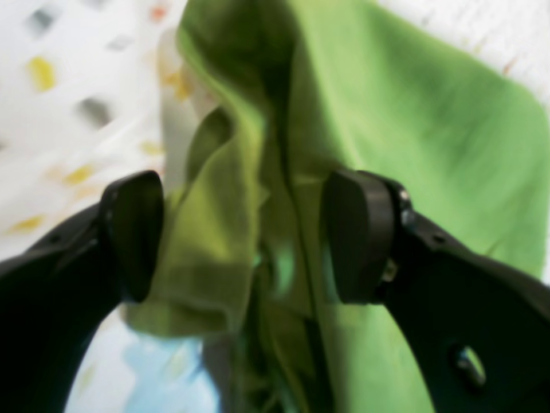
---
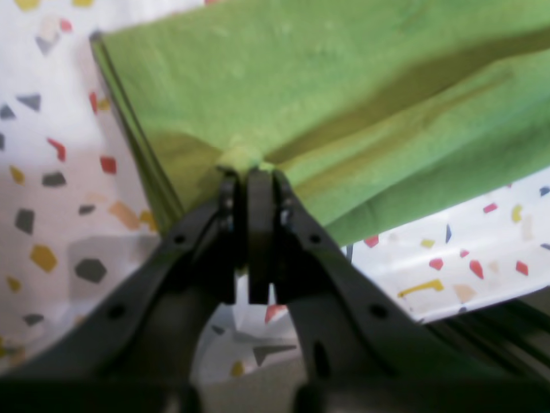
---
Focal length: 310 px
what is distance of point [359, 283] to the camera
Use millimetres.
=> 72
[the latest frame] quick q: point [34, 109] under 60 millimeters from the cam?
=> no
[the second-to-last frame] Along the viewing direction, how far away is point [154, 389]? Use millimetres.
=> 126
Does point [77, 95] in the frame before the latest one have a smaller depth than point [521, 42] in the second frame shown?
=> yes
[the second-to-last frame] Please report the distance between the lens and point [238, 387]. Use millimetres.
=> 133
